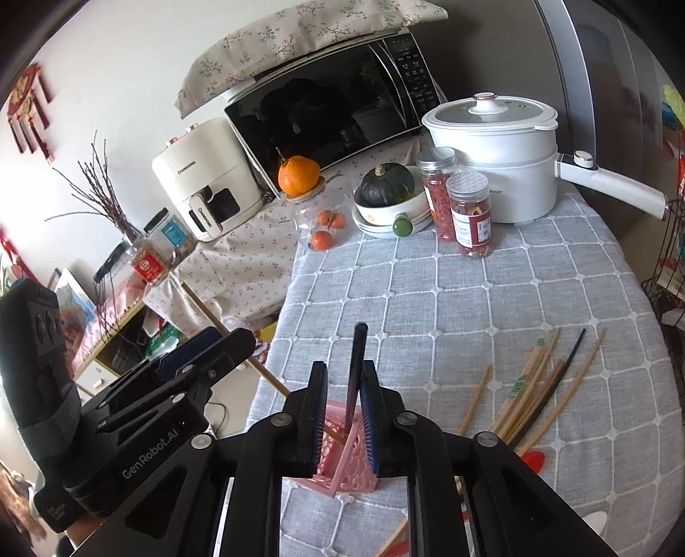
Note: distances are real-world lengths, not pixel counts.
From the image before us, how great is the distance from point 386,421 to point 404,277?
0.335 metres

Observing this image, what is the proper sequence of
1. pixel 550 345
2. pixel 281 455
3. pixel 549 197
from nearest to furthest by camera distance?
pixel 281 455 < pixel 550 345 < pixel 549 197

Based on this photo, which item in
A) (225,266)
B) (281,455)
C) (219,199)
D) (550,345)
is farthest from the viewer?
(225,266)

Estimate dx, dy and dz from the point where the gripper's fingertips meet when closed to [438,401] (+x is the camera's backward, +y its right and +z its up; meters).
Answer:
(-0.131, 0.100, -0.072)

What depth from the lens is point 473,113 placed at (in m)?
0.298

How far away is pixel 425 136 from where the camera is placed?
0.541m

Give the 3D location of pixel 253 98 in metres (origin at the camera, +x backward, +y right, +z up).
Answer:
(-0.386, -0.181, 0.403)

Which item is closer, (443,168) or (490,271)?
(443,168)

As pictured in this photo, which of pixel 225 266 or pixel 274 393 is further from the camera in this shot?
pixel 225 266

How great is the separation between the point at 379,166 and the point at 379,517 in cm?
49.5

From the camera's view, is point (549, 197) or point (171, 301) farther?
point (171, 301)

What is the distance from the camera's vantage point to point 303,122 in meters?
0.453

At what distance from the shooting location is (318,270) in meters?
0.494

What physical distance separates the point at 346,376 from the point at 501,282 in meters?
0.244

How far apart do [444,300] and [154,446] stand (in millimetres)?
344

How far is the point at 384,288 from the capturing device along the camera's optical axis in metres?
0.397

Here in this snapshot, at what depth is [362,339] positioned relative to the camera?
0.423 ft

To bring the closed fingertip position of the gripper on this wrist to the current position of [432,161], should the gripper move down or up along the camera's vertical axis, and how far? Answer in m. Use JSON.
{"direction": "up", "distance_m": 0.225}

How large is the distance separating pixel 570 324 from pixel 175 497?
367 mm

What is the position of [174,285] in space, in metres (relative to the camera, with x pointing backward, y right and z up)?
(-0.644, -0.489, 0.045)

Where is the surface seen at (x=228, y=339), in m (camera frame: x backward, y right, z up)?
(-0.139, -0.066, -0.021)

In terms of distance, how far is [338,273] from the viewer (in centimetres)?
46.6

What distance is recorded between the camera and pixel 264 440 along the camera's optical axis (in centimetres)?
6.8

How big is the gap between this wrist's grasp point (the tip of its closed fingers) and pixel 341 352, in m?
0.229

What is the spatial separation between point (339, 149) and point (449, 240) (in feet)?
1.049

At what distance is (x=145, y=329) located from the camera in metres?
0.789

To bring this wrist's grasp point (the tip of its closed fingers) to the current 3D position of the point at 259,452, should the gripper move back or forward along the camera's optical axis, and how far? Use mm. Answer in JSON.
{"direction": "back", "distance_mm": 66}
